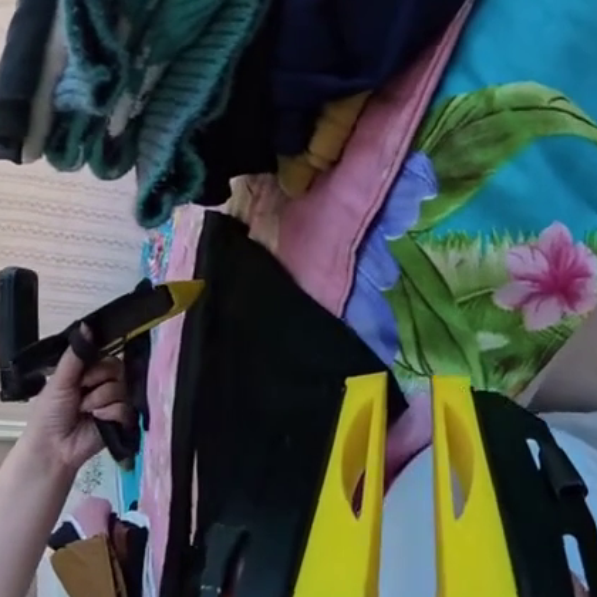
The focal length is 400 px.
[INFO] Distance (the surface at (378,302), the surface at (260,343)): 0.127 m
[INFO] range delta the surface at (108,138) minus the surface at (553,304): 0.077 m
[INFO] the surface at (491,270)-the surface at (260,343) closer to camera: the surface at (491,270)
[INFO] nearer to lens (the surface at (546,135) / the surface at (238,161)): the surface at (546,135)
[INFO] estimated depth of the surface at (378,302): 0.243 m
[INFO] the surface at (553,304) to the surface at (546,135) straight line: 0.104 m
